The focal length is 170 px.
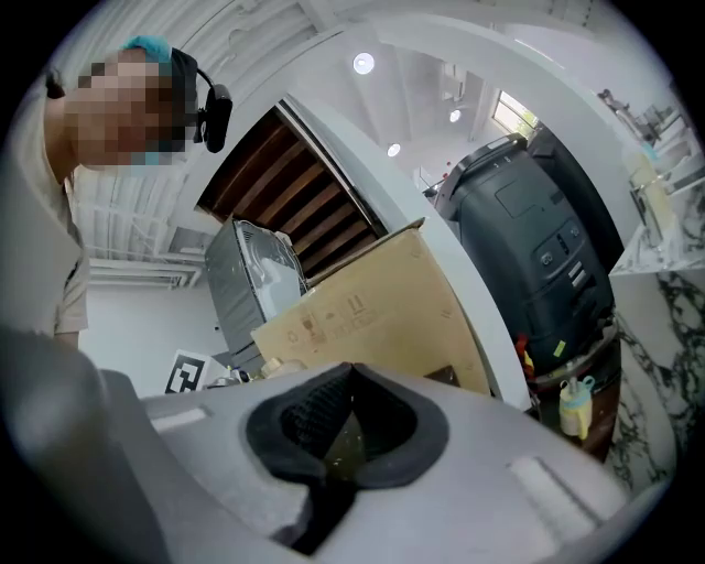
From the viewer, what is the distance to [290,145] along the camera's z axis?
50.87 inches

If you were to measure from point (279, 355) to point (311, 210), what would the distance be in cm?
169.9

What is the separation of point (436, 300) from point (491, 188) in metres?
0.592

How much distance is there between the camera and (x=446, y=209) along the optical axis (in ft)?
2.190

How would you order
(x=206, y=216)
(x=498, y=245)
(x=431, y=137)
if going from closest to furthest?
1. (x=498, y=245)
2. (x=206, y=216)
3. (x=431, y=137)

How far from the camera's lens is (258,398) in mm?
59

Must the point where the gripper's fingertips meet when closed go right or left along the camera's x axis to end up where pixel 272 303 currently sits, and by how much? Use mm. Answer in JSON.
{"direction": "left", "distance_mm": 447}

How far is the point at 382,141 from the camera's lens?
4856 mm

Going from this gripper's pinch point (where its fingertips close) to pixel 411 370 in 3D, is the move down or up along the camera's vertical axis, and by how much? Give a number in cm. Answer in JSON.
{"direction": "down", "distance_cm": 12.7}

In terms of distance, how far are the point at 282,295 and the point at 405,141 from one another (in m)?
7.481

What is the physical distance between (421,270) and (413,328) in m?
0.109

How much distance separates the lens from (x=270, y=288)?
91.5 cm

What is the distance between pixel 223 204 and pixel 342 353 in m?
2.038

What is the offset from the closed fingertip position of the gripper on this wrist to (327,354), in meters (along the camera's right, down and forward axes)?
(-0.052, 0.108, 0.241)

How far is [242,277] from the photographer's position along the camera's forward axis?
0.865 meters

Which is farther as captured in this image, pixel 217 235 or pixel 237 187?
pixel 237 187

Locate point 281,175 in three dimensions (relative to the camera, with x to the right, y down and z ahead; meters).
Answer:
(-0.728, -1.058, 1.421)

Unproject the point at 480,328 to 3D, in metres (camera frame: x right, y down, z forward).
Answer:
(0.382, 0.144, 0.421)

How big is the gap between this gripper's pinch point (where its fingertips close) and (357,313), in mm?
211

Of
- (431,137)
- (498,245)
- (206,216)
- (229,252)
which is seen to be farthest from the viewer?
(431,137)

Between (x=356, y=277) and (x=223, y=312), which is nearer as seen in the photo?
(x=356, y=277)

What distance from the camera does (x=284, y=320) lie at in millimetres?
379

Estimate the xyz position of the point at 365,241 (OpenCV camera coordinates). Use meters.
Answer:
(0.151, -0.547, 2.256)

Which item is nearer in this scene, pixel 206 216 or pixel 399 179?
pixel 399 179

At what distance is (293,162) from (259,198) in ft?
1.732

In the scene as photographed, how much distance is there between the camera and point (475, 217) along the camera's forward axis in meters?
0.553

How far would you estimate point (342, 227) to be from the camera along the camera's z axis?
2.053m
